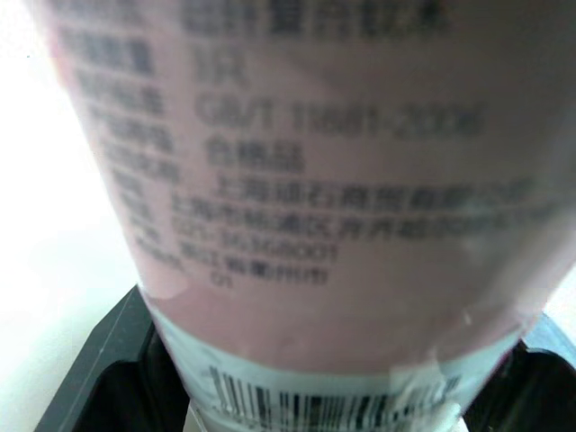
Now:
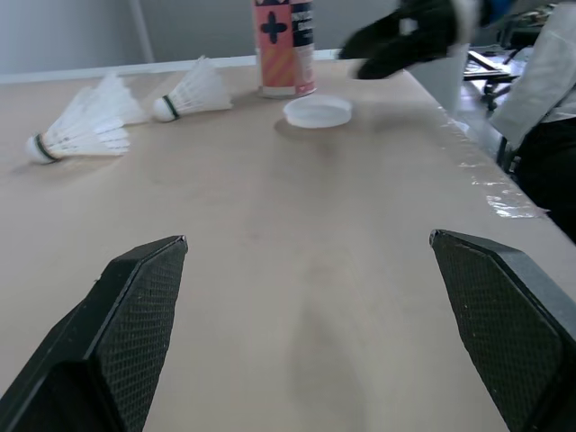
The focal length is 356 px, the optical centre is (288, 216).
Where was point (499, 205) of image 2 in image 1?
out of view
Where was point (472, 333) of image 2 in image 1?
on the gripper
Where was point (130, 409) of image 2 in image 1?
on the gripper
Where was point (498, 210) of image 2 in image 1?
out of view
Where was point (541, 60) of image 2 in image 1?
out of view
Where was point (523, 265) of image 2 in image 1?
on the gripper
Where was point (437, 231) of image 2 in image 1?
on the gripper
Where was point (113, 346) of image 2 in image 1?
on the gripper
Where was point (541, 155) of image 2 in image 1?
out of view
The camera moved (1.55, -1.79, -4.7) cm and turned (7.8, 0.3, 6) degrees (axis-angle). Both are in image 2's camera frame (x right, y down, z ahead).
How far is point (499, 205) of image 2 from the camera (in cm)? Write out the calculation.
In image 1: out of view, so can't triangulate
Depth by eye ≈ 21.4 cm
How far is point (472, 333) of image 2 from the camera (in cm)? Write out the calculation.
In image 1: it moves with the camera, so can't triangulate
Depth by eye ≈ 8.2 cm
